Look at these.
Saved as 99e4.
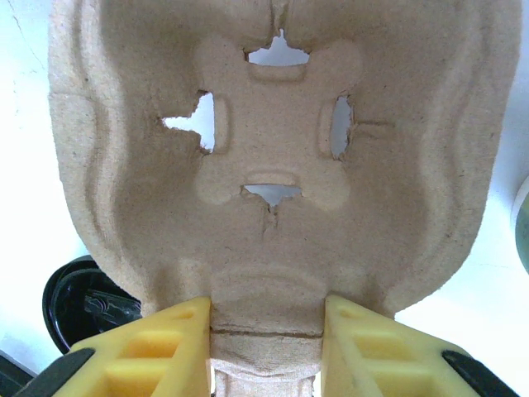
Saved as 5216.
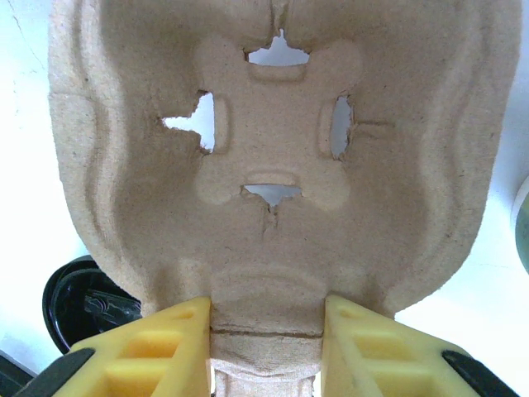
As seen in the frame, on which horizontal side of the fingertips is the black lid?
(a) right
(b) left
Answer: b
